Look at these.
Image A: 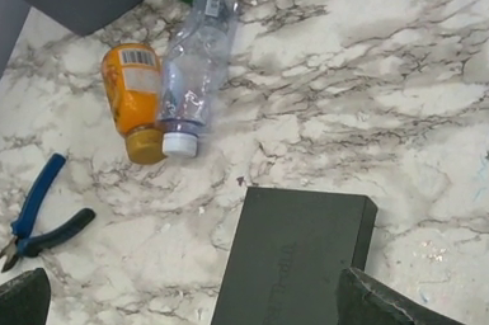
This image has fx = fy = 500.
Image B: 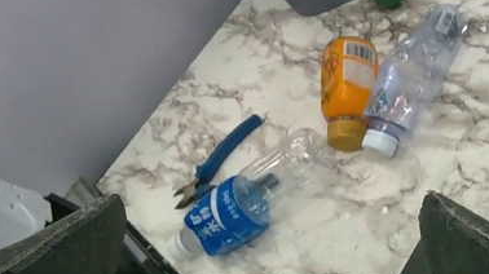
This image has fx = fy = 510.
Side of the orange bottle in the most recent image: right.
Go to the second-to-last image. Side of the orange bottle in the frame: left.
